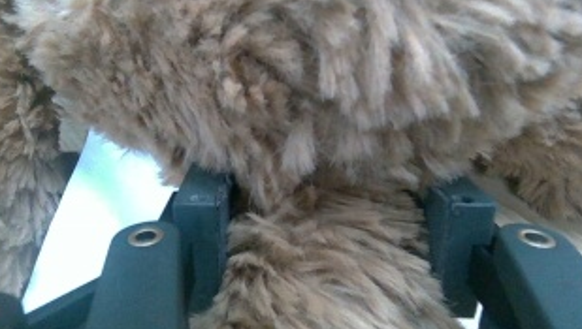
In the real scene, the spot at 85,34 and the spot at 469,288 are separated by 3.4 in, point to point.
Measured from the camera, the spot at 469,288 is 3.1 in away.
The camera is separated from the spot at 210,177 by 3.2 in.
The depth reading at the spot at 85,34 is 3.0 in.
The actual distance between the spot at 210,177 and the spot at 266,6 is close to 1.4 in.
